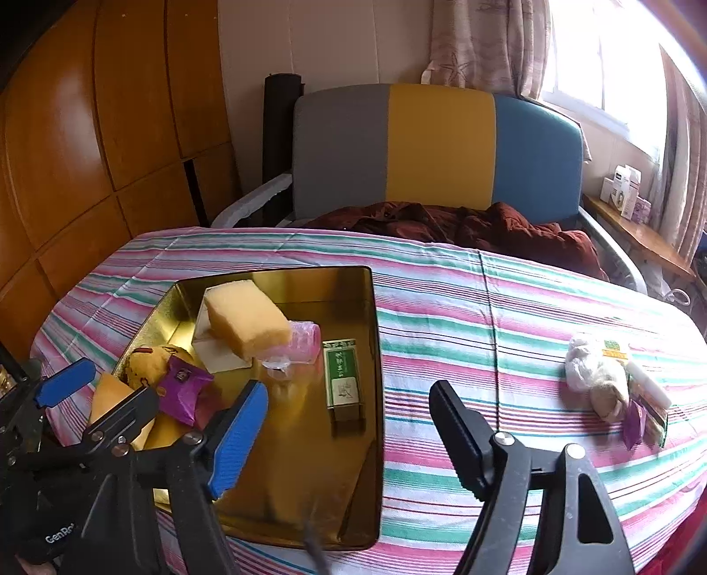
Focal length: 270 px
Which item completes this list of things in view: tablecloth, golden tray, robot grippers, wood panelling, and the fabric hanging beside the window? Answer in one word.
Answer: Curtains
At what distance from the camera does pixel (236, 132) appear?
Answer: Roughly 1.160 metres.
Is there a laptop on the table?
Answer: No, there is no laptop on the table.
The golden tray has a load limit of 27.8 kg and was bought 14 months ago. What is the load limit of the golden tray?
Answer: The golden tray's load limit is 27.8 kg.
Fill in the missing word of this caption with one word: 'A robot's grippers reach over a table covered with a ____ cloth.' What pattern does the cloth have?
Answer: Striped
